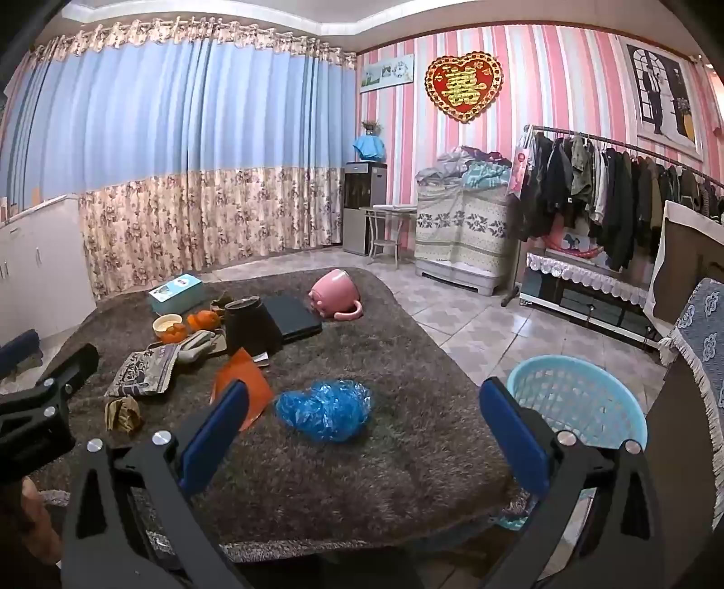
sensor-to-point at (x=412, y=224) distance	8.8 feet
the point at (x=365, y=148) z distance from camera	8.9 feet
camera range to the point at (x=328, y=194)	9.8 feet
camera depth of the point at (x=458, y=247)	6.7 feet
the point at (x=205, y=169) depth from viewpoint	6.6 feet
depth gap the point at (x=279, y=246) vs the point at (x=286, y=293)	7.5 feet
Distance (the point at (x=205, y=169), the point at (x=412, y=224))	6.7 feet
